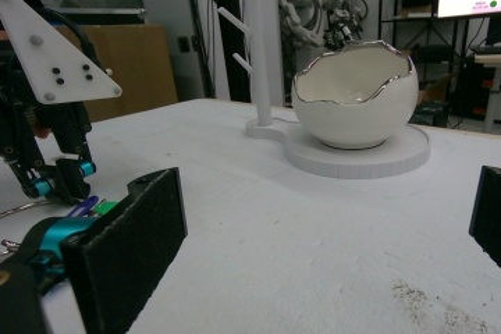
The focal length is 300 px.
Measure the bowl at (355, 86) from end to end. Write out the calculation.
True size ≈ 12.0 cm
Endpoints: (298, 116), (417, 77)
Size in the image = sqrt((417 - 298)^2 + (116 - 77)^2) = 125 px
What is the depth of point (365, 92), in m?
0.35
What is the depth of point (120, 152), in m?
0.41
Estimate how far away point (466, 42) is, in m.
2.64
